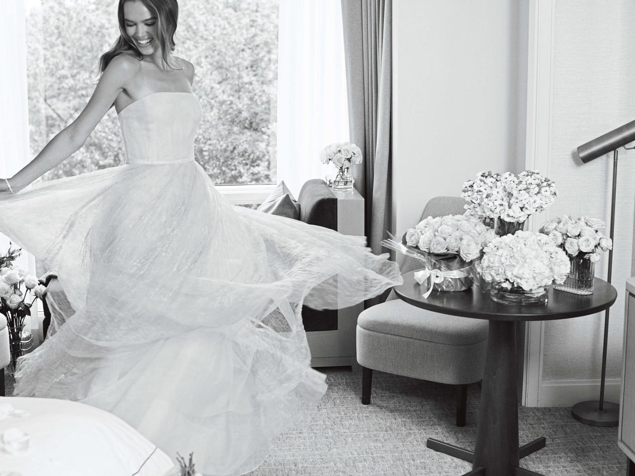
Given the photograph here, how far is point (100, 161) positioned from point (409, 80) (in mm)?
2210

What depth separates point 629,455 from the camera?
2638mm

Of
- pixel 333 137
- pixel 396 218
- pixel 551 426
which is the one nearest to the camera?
pixel 551 426

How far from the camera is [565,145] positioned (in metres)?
3.38

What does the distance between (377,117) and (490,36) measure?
871 millimetres

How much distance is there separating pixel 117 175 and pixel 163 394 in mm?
740

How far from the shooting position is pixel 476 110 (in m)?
3.83

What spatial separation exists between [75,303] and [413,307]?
1.71 meters

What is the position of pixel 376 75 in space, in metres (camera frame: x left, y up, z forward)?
(-0.35, 0.96, 4.45)

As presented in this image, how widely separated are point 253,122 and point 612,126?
2424 mm

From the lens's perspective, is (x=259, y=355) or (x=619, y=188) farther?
(x=619, y=188)

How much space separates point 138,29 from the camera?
7.97 feet

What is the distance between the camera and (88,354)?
234 cm

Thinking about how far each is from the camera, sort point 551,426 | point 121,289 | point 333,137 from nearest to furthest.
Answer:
1. point 121,289
2. point 551,426
3. point 333,137

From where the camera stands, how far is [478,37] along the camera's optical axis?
3783mm

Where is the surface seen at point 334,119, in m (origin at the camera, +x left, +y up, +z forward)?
(-0.11, 0.75, 4.75)

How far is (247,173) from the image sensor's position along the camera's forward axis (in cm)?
509

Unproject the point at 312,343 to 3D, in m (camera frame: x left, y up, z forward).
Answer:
(0.03, -0.58, 4.12)

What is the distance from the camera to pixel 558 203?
342 cm

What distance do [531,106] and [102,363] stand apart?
214 cm

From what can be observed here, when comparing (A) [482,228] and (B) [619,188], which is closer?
(A) [482,228]

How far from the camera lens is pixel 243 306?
227 cm
